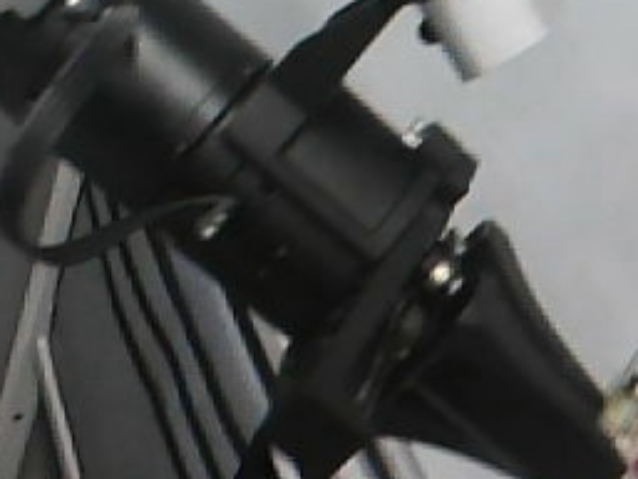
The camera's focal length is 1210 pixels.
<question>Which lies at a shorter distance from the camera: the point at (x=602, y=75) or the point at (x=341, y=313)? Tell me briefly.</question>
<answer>the point at (x=341, y=313)</answer>
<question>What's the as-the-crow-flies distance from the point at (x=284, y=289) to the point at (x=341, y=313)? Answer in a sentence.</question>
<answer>They're about 0.7 in apart.</answer>
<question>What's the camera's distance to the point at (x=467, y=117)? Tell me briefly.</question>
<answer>Depth: 20.5 in.</answer>
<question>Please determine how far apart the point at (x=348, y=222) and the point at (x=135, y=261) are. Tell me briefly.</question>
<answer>About 24.3 in.</answer>
